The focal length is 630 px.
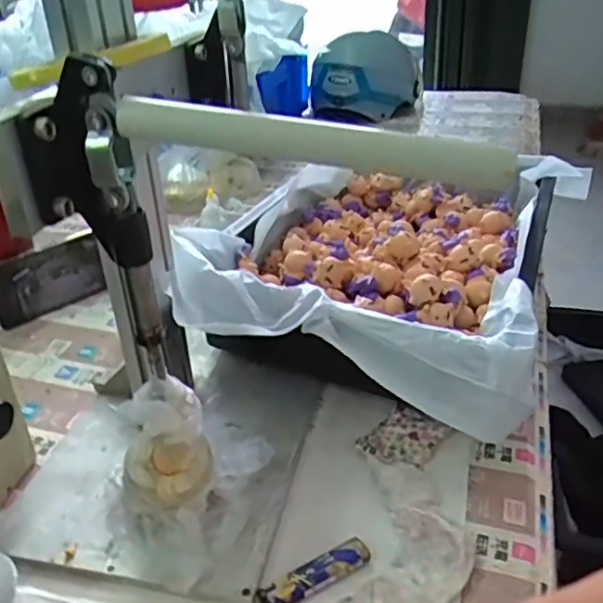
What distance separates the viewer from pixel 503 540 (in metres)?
0.45

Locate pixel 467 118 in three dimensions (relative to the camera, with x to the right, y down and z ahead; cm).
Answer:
(34.4, -38.0, 130.2)

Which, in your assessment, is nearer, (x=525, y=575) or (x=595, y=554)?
(x=525, y=575)

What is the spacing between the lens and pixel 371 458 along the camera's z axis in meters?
0.51

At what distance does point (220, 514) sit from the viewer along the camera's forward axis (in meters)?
0.46

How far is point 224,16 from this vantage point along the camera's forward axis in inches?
19.61

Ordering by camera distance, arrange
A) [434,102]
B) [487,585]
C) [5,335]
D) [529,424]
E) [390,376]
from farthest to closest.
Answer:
[434,102]
[5,335]
[529,424]
[390,376]
[487,585]

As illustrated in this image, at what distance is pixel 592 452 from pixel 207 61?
0.63 metres

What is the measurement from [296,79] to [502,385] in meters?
0.98

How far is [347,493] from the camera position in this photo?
488 mm

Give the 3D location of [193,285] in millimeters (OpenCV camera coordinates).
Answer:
(-94, -14, 543)

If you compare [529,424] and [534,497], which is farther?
[529,424]

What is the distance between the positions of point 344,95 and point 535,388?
87.0cm

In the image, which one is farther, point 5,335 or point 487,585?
point 5,335

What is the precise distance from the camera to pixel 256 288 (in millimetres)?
541

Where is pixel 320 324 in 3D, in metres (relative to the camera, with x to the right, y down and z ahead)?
(0.015, 0.019, 0.511)

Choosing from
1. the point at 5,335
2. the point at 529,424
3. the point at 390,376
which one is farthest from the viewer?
the point at 5,335

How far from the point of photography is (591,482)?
73.3cm

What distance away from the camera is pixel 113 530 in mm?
451

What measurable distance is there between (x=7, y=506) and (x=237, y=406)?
0.20 meters

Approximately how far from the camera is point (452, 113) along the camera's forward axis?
1329mm

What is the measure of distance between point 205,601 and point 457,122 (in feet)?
3.72

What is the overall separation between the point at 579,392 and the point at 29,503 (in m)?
0.73
